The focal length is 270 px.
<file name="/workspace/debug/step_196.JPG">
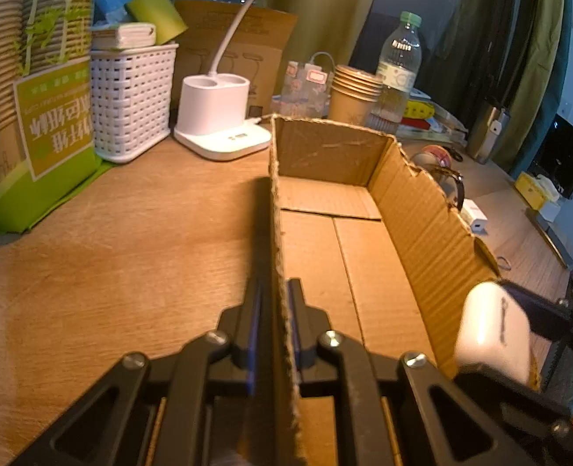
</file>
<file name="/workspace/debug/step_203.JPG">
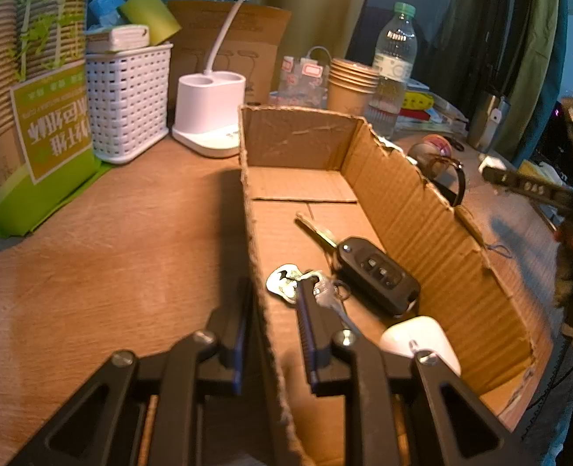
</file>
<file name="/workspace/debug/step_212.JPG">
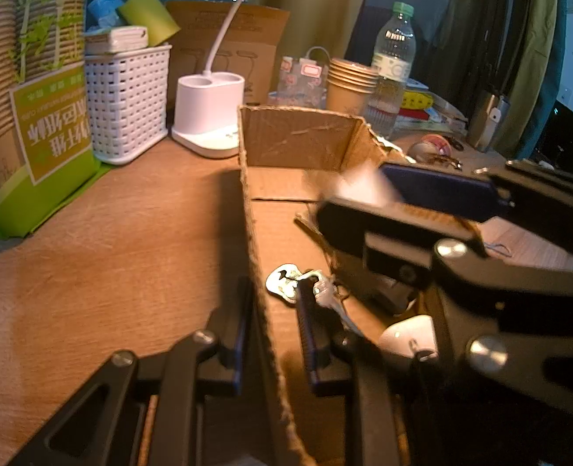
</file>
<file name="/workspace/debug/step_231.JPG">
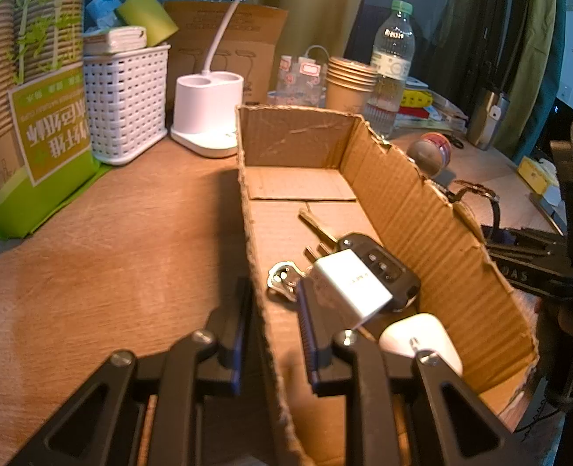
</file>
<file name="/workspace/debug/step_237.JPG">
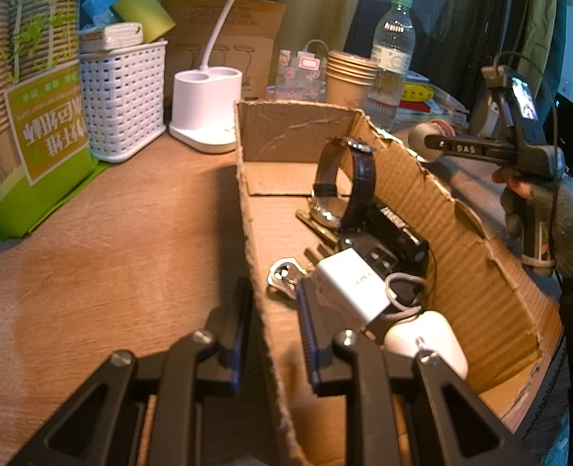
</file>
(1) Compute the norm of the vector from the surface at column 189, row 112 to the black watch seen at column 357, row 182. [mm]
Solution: Estimated: 202 mm.
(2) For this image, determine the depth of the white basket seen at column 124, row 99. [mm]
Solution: It's 192 mm away.
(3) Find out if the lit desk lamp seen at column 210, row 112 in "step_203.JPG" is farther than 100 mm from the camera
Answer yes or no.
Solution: Yes
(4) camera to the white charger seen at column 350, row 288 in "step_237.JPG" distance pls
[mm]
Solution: 134 mm, roughly.
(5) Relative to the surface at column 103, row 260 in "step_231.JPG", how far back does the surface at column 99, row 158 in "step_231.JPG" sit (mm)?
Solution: Close to 67 mm.
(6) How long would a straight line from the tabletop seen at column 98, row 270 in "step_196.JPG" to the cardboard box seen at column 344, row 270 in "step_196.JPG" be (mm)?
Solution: Approximately 172 mm.
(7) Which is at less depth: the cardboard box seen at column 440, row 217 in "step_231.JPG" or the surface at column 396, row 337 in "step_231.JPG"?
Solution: Pretty sure it's the surface at column 396, row 337 in "step_231.JPG".
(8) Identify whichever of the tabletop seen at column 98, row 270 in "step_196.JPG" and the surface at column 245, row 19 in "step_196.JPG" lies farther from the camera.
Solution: That would be the surface at column 245, row 19 in "step_196.JPG".
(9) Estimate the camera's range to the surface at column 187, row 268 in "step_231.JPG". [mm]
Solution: The depth is 166 mm.
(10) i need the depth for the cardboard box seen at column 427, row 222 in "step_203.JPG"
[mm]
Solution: It's 171 mm away.
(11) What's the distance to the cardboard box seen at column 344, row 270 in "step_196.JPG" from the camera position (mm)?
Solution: 195 mm from the camera.
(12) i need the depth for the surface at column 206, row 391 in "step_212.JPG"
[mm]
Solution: The depth is 69 mm.
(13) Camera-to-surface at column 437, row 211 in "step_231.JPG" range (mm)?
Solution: I'd say 160 mm.
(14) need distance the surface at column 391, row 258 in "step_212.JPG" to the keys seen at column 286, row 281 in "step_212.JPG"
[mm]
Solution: Roughly 105 mm in a straight line.
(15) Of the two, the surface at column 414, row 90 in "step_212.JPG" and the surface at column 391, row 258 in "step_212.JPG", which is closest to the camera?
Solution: It's the surface at column 391, row 258 in "step_212.JPG".
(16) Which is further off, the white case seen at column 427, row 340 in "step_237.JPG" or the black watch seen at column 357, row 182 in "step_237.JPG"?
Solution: The black watch is deeper.
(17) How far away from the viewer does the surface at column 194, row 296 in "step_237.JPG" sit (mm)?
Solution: It's 150 mm away.
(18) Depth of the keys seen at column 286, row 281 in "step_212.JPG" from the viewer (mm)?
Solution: The depth is 166 mm.
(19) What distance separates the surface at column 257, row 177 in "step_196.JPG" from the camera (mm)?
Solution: The camera is 260 mm from the surface at column 257, row 177 in "step_196.JPG".
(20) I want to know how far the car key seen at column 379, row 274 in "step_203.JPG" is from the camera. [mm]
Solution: The camera is 166 mm from the car key seen at column 379, row 274 in "step_203.JPG".
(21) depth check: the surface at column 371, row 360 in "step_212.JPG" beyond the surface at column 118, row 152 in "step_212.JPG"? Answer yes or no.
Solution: No
